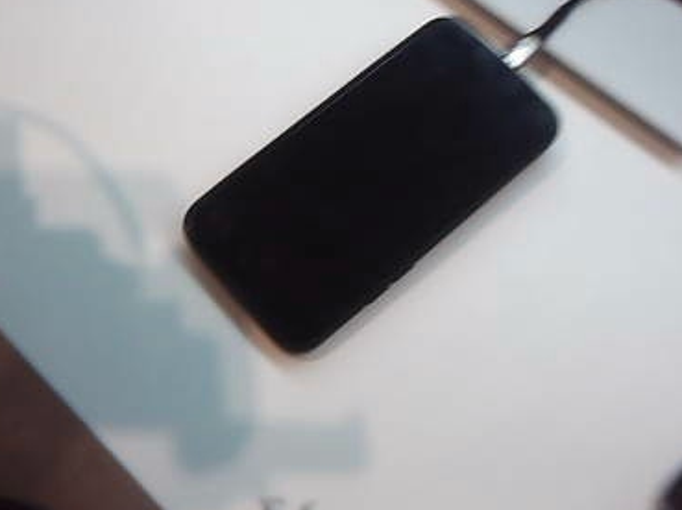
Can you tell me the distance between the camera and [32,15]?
40.7 centimetres

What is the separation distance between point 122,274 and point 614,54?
246mm

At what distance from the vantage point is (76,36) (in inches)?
15.86

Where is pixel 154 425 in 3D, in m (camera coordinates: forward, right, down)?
(0.343, -0.074, 0.068)

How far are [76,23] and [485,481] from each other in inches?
11.11

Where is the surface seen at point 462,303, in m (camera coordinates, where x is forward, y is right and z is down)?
(0.361, 0.052, 0.021)

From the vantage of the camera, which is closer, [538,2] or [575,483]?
[575,483]

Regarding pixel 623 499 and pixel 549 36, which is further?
pixel 549 36

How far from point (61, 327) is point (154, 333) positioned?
0.038 metres

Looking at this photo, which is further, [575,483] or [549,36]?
[549,36]

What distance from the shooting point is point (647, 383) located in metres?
0.351

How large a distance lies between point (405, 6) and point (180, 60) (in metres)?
0.114

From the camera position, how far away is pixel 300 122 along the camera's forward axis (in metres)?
0.374

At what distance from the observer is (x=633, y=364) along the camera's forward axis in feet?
1.158

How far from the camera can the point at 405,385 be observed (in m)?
0.349

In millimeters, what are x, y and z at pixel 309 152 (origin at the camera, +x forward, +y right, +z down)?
(369, -14, -45)

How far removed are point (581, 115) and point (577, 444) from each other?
15.1 centimetres

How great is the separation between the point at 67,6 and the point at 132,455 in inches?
8.58

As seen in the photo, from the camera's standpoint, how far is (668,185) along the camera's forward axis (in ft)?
1.248

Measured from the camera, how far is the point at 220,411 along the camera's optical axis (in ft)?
1.134

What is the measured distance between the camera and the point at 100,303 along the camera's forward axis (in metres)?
0.360
